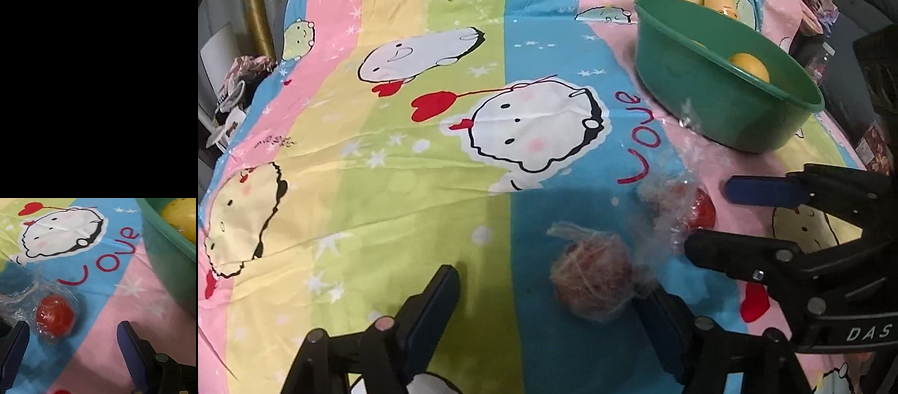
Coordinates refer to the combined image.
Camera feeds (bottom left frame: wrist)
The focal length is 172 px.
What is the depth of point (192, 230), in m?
0.128
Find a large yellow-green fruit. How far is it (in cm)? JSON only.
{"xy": [190, 220], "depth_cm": 12.7}
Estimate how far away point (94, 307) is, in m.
0.142
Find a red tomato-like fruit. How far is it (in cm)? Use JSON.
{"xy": [56, 316], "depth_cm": 11.8}
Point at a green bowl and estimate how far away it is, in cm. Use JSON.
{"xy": [180, 284], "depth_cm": 10.1}
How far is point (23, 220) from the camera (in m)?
0.242
